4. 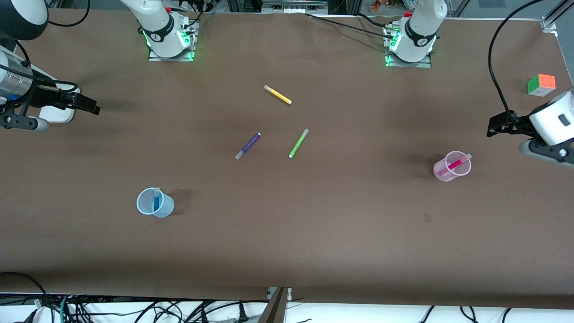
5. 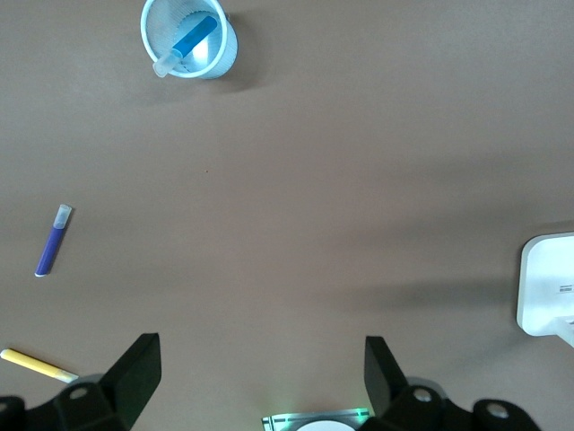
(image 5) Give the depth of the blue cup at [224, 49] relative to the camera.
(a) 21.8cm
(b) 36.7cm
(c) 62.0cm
b
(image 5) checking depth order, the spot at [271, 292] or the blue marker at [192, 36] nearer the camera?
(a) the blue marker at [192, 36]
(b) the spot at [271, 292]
a
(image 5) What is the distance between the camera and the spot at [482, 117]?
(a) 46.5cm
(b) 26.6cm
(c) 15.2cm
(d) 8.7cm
a
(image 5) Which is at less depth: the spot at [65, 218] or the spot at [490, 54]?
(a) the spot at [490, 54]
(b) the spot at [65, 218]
a
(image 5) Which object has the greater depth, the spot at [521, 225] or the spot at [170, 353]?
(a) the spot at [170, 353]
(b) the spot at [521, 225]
a
